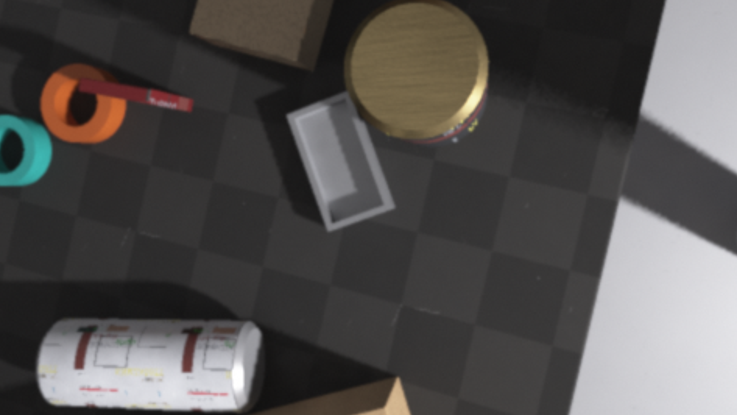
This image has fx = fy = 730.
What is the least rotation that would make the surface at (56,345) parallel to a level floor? 35°
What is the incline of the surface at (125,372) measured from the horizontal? 3°
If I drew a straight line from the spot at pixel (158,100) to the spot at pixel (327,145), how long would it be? 11 cm
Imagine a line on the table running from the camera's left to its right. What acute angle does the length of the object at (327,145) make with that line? 70°
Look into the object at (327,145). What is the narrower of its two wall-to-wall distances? 3 cm
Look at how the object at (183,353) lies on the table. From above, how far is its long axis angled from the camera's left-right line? 2°
